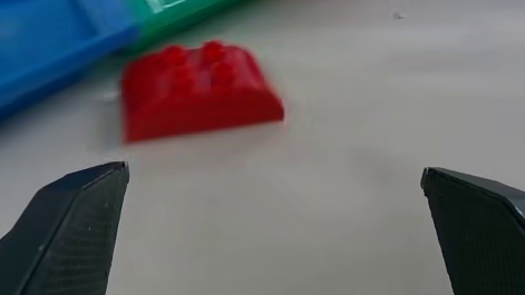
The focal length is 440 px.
What length does the red block have? Use a full sentence.

Tip to tip, the red block measures about 5.9 centimetres.

Depth estimate for the red block, please. Use a full sentence.

Along the camera's viewing axis, the red block is 16.7 centimetres out.

